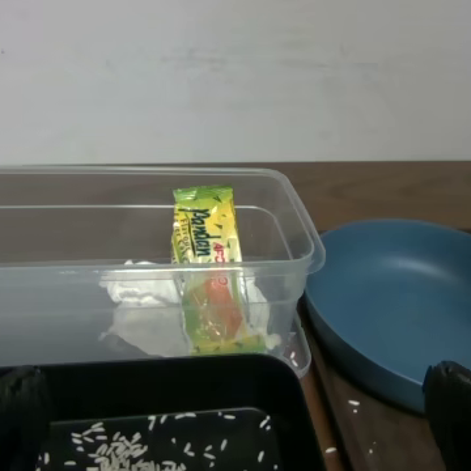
Does reaching the yellow-green-orange snack wrapper mean moving the hand left or right?
The answer is left.
Does reaching the blue plate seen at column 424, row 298 mean moving the hand left or right?
The answer is right.
Is the blue plate still farther away than 40 cm along the line the tool tip is pointing?
no
Is the yellow-green-orange snack wrapper beyond where the jaws end up after a 9 cm advance along their pointing direction?
yes
